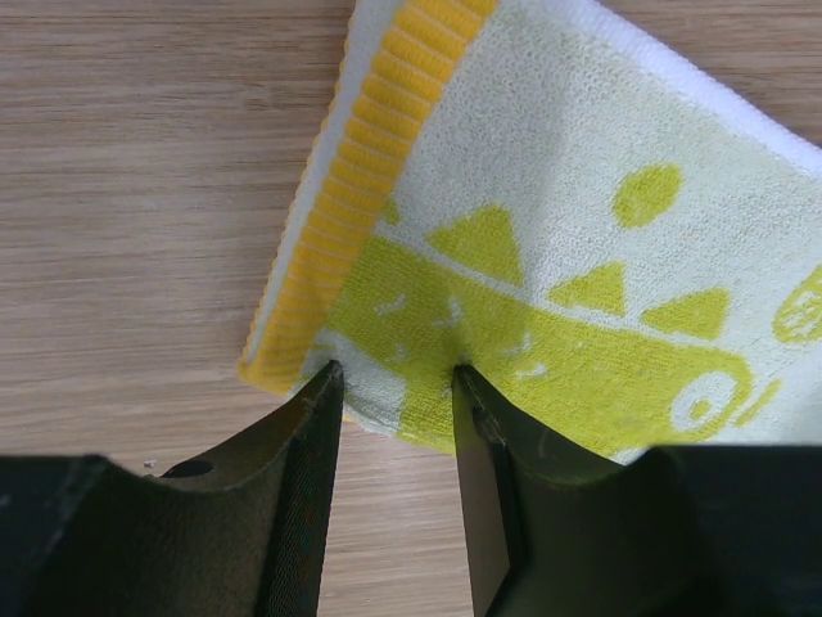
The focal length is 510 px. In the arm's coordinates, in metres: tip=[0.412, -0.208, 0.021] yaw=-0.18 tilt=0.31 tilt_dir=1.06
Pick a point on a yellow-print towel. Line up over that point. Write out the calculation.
Yellow-print towel: pixel (537, 202)
Spot straight below the gripper: (400, 373)
Gap right in the picture ≈ 0.032 m
Gap up in the picture ≈ 0.054 m
Picture right, in the arm's axes = (cos(yaw), sin(yaw)) = (cos(-0.18), sin(-0.18)) = (0.984, -0.179)
Picture up, in the arm's axes = (-sin(yaw), cos(yaw)) = (0.179, 0.984)
Move = gap right × picture right + gap up × picture up = 0.032 × (0.984, -0.179) + 0.054 × (0.179, 0.984) = (0.041, 0.047) m
Target = tip + move = (0.412, -0.208) + (0.041, 0.047) = (0.453, -0.161) m
Distance to move = √(0.041² + 0.047²) = 0.062 m
Lined up to begin with (within 0.02 m)? 0.062 ≥ 0.02, so no
